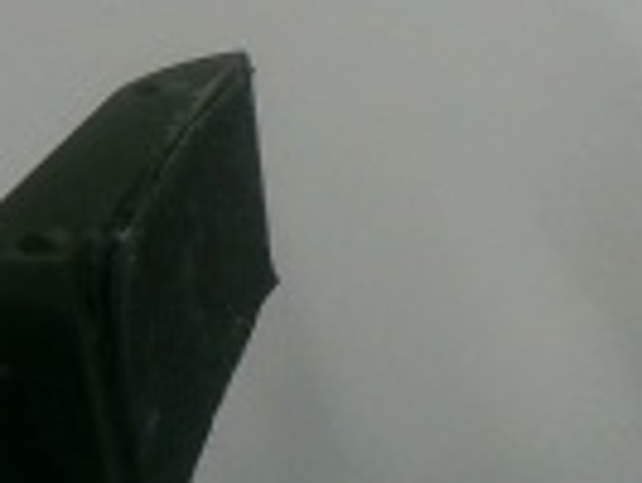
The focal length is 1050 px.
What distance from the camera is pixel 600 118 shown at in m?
0.148

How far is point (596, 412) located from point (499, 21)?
2.51 inches

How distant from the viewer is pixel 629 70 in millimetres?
149

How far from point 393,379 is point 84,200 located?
0.076m

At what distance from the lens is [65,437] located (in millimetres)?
78

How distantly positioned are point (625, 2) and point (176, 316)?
3.85 inches

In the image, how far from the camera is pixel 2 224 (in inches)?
3.10

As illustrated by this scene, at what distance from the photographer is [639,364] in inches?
5.25

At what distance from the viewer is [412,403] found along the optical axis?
0.145m

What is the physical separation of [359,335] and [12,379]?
3.15 inches

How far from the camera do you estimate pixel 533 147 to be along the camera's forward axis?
0.151 meters

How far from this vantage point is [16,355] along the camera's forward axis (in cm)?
7.6

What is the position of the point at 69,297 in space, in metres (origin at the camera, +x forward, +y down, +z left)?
(0.073, 0.003, 0.016)

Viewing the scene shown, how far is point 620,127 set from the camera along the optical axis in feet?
0.480

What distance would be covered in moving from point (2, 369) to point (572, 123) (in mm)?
96

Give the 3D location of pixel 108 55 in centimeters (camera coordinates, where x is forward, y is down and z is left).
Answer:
(19.4, -3.3, 3.6)

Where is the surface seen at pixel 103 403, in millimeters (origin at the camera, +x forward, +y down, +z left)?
(77, 11, 14)
